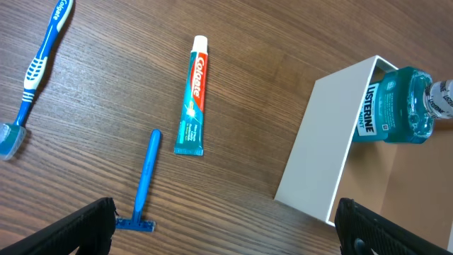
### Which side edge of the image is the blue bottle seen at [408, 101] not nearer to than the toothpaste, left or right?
Left.

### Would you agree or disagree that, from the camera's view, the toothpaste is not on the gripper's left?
Disagree.

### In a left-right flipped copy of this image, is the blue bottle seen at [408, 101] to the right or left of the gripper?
Left.

